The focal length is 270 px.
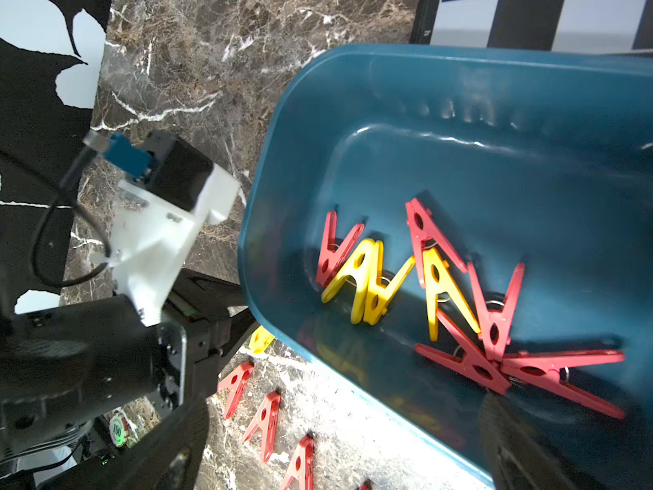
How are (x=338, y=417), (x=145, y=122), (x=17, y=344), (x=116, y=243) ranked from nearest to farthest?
(x=17, y=344) < (x=116, y=243) < (x=338, y=417) < (x=145, y=122)

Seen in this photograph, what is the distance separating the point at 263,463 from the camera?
10.11 inches

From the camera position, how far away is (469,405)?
154mm

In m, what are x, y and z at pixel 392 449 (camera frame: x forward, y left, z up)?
(0.197, -0.049, -0.141)

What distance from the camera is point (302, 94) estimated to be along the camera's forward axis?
174 mm

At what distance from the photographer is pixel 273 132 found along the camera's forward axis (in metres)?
0.177

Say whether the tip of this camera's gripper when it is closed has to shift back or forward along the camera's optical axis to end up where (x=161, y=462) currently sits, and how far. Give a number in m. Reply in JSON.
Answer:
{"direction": "back", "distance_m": 0.022}

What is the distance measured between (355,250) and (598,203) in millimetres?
144

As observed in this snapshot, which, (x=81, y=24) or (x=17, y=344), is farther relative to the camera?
(x=81, y=24)

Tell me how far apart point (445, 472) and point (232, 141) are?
323 millimetres

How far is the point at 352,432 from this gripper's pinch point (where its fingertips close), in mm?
148

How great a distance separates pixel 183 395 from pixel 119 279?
0.071m

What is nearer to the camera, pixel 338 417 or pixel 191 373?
pixel 191 373

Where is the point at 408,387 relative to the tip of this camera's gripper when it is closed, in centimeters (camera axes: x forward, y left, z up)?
(6.1, -4.2, -2.4)

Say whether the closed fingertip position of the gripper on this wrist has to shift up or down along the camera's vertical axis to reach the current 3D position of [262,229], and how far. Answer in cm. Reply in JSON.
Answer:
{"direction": "up", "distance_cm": 6.2}

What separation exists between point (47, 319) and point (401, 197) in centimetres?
20.8

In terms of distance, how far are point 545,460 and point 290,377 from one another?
0.691ft

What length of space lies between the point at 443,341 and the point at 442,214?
3.13 inches

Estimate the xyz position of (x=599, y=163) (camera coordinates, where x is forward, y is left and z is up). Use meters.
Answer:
(0.141, -0.148, 0.041)

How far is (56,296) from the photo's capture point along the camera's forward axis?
1.723 feet

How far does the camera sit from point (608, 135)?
0.414ft

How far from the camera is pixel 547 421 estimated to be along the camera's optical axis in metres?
0.145

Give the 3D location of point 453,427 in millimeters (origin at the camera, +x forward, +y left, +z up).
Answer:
(134, -65, -86)

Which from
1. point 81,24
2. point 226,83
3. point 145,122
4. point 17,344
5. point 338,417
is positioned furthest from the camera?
point 81,24

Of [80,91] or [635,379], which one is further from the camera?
[80,91]

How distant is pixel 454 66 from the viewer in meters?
0.128

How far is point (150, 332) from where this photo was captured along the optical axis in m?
0.155
